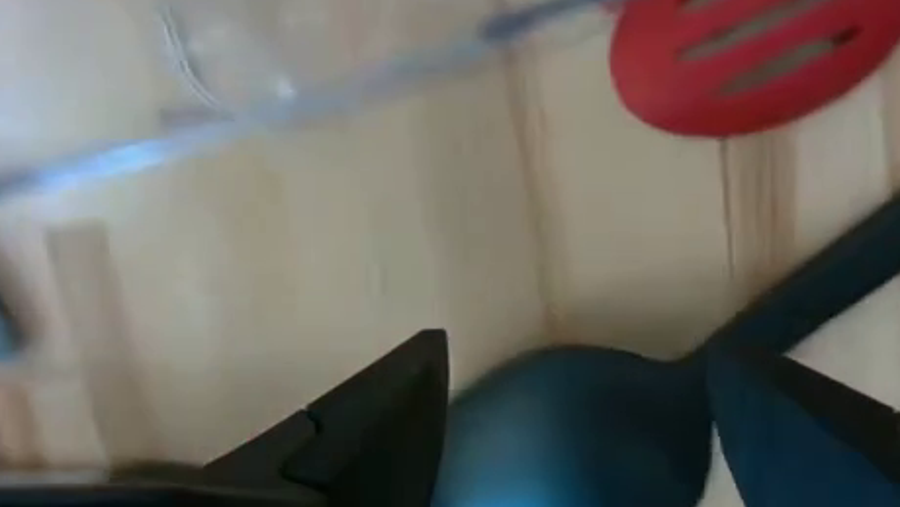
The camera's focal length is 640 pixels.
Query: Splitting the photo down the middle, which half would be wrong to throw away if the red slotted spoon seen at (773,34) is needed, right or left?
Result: right
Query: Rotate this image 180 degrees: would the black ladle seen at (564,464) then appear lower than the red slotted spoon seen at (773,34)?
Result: no
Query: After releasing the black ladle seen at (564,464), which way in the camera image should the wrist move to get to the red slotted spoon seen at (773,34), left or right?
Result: right
